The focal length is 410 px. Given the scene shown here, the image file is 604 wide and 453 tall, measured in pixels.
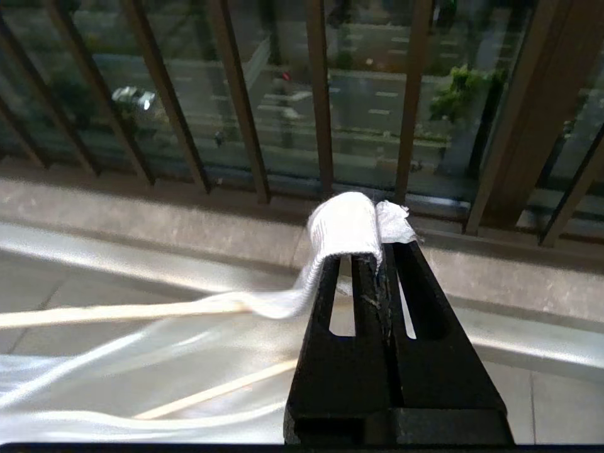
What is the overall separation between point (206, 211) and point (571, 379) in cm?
83.1

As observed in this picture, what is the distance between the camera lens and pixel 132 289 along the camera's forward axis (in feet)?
3.507

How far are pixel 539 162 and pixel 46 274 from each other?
3.905 feet

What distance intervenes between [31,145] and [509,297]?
0.986 m

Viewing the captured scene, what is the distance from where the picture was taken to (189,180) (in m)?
0.843

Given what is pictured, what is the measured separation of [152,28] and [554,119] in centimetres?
58.3

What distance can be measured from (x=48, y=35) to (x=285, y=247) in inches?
20.44

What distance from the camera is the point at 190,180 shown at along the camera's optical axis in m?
0.841

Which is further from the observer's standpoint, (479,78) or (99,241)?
(99,241)

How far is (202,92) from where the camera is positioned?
67.6cm

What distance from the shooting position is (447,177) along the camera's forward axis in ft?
2.187

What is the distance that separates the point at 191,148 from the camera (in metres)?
0.755

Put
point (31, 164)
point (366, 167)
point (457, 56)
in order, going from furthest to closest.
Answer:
point (31, 164), point (366, 167), point (457, 56)

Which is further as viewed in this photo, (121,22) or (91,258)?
(91,258)

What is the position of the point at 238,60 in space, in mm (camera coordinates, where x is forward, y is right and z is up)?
(598, -91, 241)

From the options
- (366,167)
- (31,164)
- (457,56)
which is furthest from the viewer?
(31,164)

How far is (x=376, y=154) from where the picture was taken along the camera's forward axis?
672 millimetres

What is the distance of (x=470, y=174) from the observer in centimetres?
64.8

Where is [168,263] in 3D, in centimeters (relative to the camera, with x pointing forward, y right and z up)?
(93.4, -29.6, -8.2)

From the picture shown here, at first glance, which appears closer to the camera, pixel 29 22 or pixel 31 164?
pixel 29 22

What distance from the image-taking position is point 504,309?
2.182 ft

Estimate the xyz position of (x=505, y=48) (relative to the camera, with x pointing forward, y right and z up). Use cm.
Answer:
(48.7, 25.4, 22.2)

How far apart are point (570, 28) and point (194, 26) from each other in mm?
484
